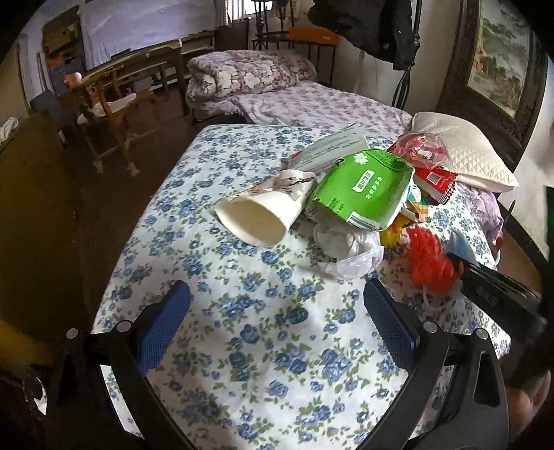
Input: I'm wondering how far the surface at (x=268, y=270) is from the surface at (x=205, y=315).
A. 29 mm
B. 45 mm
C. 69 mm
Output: C.
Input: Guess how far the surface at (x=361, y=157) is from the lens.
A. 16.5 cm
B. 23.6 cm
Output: A.
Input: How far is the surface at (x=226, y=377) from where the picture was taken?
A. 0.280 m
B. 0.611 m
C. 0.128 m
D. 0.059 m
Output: C.
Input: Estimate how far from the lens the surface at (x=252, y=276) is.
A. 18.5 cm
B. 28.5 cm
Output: A.
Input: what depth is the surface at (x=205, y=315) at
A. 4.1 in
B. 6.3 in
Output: B.
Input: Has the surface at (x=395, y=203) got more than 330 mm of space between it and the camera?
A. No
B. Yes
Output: A.
